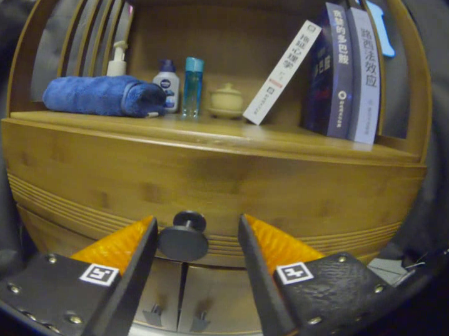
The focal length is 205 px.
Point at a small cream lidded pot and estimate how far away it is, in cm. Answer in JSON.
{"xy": [226, 101], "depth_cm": 39.2}
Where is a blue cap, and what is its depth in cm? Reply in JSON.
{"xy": [168, 65], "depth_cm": 43.0}
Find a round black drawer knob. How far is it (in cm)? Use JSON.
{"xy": [183, 236], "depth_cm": 12.1}
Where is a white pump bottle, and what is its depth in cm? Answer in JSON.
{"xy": [117, 60], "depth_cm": 41.4}
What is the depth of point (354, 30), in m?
0.20
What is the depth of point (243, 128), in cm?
25.1
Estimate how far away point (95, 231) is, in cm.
17.1
